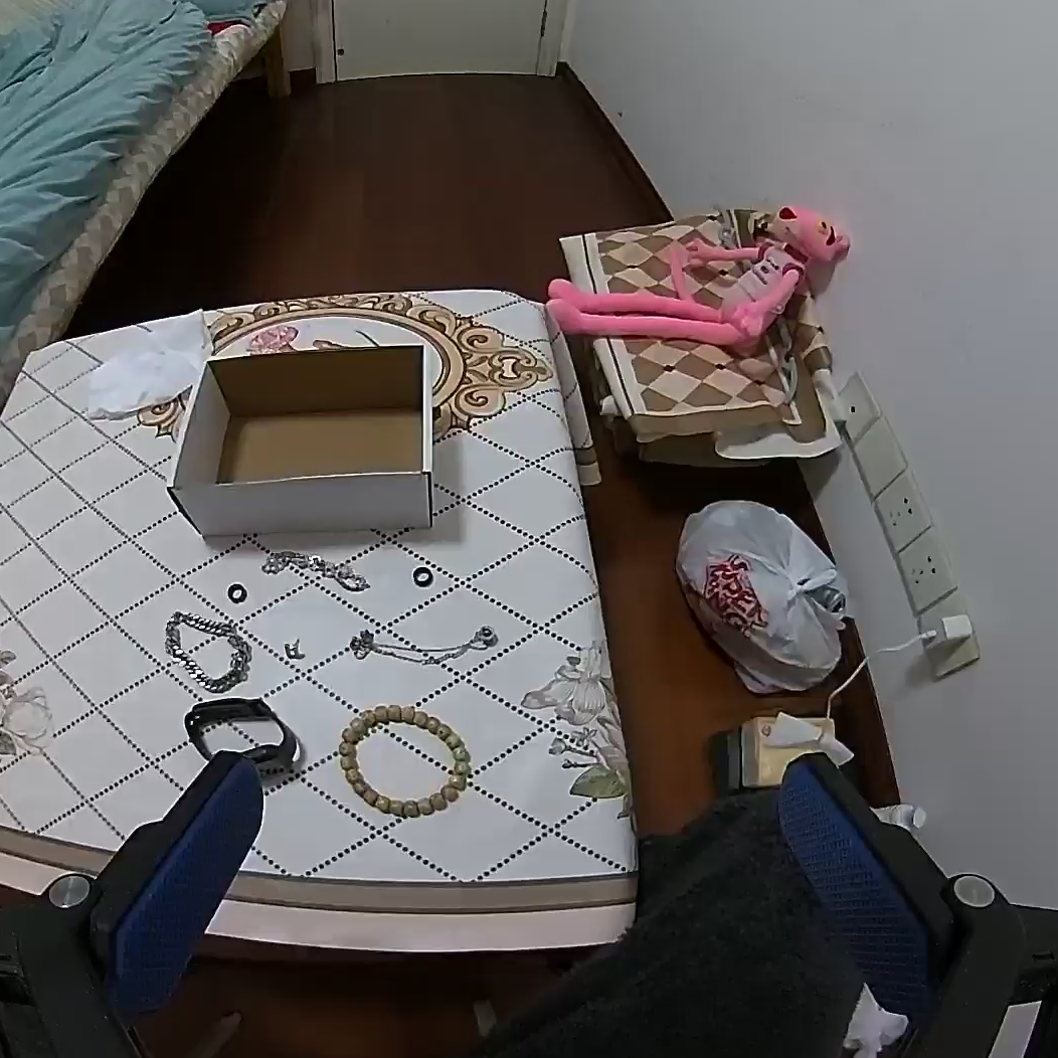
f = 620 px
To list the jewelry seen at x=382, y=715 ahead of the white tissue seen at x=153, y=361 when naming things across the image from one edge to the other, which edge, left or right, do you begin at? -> right
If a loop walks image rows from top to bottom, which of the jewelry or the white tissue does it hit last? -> the jewelry
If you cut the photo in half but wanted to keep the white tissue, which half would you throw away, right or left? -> right
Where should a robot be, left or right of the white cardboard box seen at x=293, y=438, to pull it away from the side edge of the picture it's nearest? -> right
